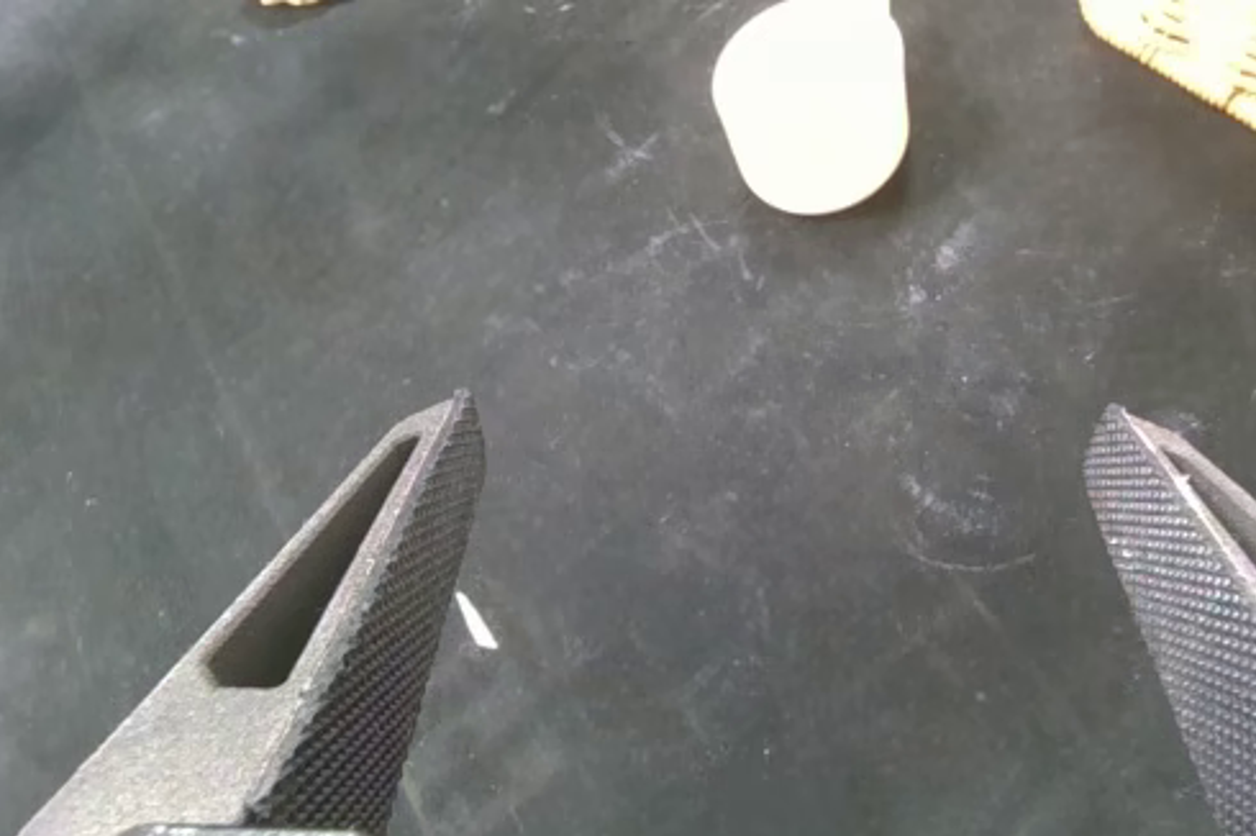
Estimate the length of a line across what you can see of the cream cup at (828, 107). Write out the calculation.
Real size ≈ 5.7 cm
Edges: (716, 107), (908, 107)
Size in the image = 908 − 716 = 192 px
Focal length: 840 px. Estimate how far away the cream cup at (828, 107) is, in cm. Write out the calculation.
Depth = focal length × real size ÷ size in the image = 840 × 5.7 ÷ 192 = 24.9 cm
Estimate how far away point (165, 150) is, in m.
0.369
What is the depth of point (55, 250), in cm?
36.6
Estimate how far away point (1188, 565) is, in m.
0.098
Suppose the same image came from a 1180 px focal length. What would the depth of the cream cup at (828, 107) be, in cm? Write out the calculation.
Depth = focal length × real size ÷ size in the image = 1180 × 5.7 ÷ 192 = 35.0 cm
